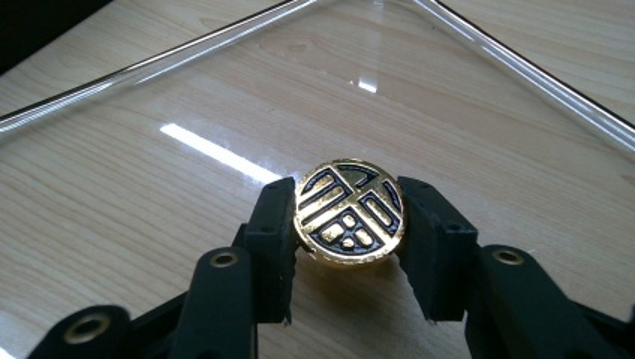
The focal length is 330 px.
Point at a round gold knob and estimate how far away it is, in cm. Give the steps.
Position in the image: (349, 219)
Endpoints: (295, 213), (403, 213)
Size in the image = 403 - 295 = 108 px
Real size ≈ 2.7 cm
Depth = focal length * real size / size in the image = 330 * 2.7 / 108 = 8.3 cm
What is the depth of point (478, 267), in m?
0.066
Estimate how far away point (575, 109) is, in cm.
15.1
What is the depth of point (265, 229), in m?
0.071
